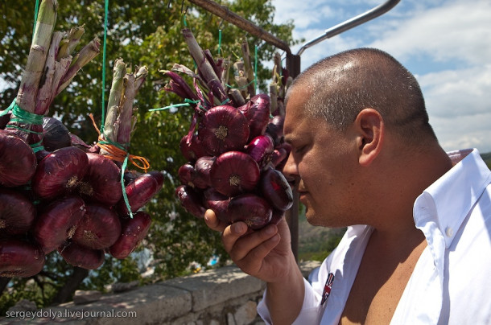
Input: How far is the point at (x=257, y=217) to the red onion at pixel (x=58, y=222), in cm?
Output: Approx. 32.9 cm
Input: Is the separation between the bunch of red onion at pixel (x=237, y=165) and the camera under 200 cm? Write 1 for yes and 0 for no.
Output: 1
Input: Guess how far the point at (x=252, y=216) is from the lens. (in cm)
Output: Approx. 105.0 cm
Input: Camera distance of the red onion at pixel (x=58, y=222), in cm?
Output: Approx. 90.0 cm
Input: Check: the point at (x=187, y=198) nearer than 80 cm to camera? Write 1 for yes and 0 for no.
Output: 0
